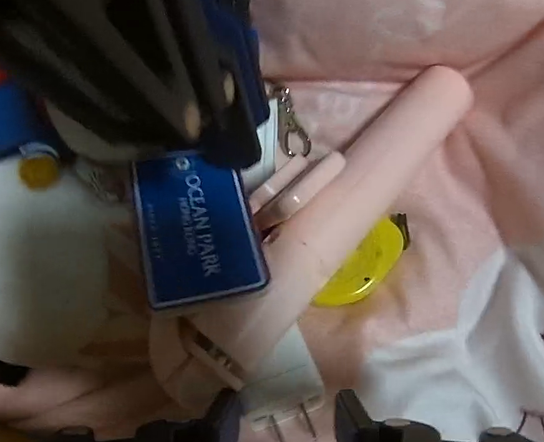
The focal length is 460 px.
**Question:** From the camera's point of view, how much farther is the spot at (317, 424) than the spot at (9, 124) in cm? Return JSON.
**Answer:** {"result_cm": 2.8}

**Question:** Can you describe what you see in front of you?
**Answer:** Several small items are piled together on soft pink and white fabric, including a long pale pink stick-like object, a blue rectangular item with white lettering, a round yellow object and a white plug with two metal prongs. A metal clasp is visible behind them, and a dark gripper reaches in from the top left.

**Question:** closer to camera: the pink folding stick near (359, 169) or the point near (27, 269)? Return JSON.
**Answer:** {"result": "point near (27, 269)"}

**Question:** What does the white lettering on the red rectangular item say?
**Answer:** The item is blue; it says "Ocean Park Hong Kong".

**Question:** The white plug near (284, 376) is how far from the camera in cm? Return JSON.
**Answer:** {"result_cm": 15.5}

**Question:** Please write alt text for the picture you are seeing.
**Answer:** A dark gripper hovers over a jumble of small colorful items on pink and white fabric.

